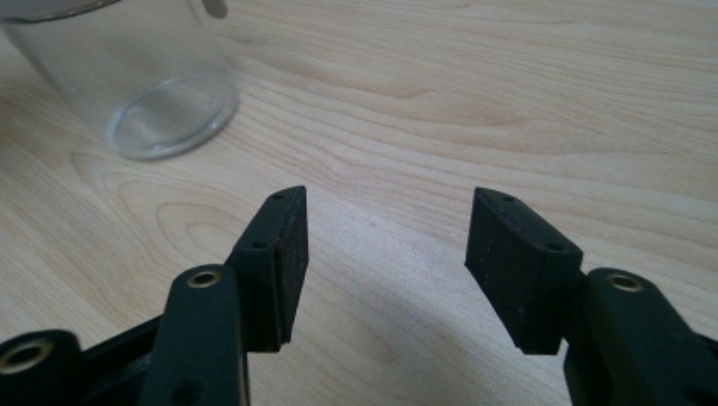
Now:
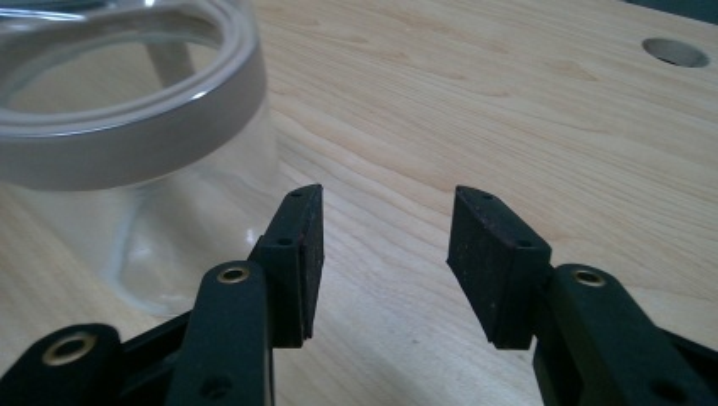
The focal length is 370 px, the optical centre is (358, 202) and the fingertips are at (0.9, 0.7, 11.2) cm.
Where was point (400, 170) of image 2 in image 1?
[360, 86]
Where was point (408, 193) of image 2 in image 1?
[368, 104]
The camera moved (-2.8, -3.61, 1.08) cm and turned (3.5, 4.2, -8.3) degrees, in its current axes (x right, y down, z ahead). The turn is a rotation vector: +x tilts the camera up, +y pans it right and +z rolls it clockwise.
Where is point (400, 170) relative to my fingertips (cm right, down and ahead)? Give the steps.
Same point in image 1: (360, 86)
Lens distortion: small
With the camera's turn undone = (360, 86) rotated by (-3.5, -4.2, 8.3) degrees = (348, 110)
Shift in y = 110 − 170 = -60 px
Pixels from centre = 110 − 202 = -92 px
Depth = (focal length × move down − pixels from centre × move ahead) / shift = (370 × (-3.61) − (-92) × 1.08) / (-60) = (-1335.7 − (-99.36)) / (-60) = -1236.34 / (-60) = 20.6 cm
Right of the camera = (x − centre x) × depth / focal length = (400 − 358) × 20.6 / 370 = 2.3 cm
Down from the camera = (y − centre y) × depth / focal length = (170 − 202) × 20.6 / 370 = -1.8 cm
Offset = (right, down, depth) − fingertips = (2.3, -1.8, 20.6) − (0.9, 0.7, 11.2) = (1.4, -2.5, 9.4) cm
Between the fingers? no
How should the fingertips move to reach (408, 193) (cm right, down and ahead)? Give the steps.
Same point in image 1: (368, 104)
Lens distortion: small
With the camera's turn undone = (368, 104) rotated by (-3.5, -4.2, 8.3) degrees = (353, 128)
Shift in y = 128 − 193 = -65 px
Pixels from centre = 128 − 202 = -74 px
Depth = (focal length × move down − pixels from centre × move ahead) / shift = (370 × (-3.61) − (-74) × 1.08) / (-65) = (-1335.7 − (-79.92)) / (-65) = -1255.78 / (-65) = 19.3 cm
Right of the camera = (x − centre x) × depth / focal length = (408 − 358) × 19.3 / 370 = 2.6 cm
Down from the camera = (y − centre y) × depth / focal length = (193 − 202) × 19.3 / 370 = -0.5 cm
Offset = (right, down, depth) − fingertips = (2.6, -0.5, 19.3) − (0.9, 0.7, 11.2) = (1.7, -1.2, 8.1) cm
Between the fingers? no
